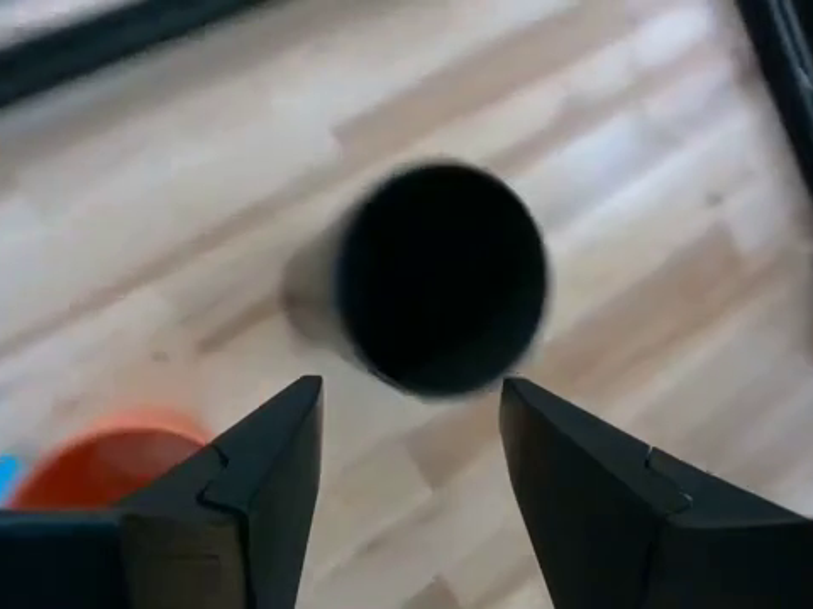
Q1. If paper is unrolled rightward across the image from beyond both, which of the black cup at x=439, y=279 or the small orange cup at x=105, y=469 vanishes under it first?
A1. the small orange cup

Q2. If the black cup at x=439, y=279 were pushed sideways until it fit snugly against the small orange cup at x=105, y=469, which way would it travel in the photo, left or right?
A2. left

